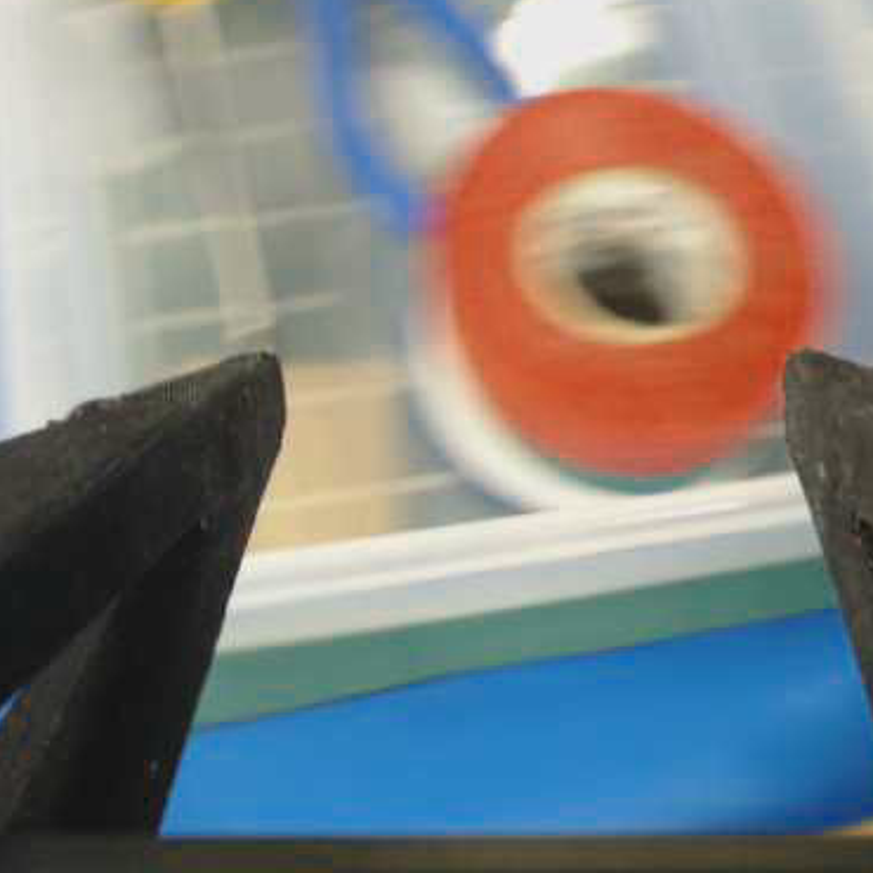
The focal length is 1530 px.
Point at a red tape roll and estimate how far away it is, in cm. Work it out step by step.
Location: (624, 390)
Endpoints: (478, 152), (773, 410)
Apparent size = √((773 − 478)² + (410 − 152)²) = 392 px
True size ≈ 7.4 cm
Depth = focal length × true size / apparent size = 1530 × 7.4 / 392 = 28.9 cm
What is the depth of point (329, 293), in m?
0.366
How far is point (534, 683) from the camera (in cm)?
33.0
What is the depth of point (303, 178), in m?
0.379
